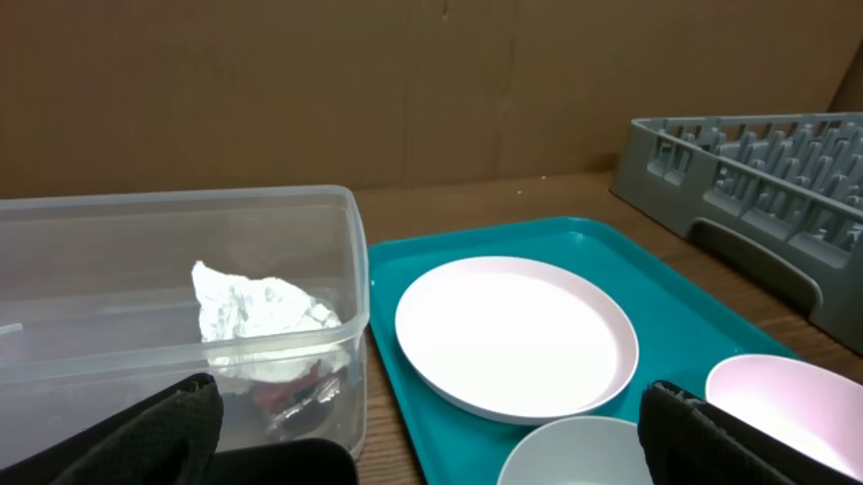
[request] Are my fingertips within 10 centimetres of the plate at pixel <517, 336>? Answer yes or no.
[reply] No.
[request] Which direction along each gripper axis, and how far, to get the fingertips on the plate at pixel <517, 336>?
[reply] Right by 6.9 centimetres, down by 15.3 centimetres, forward by 21.8 centimetres.
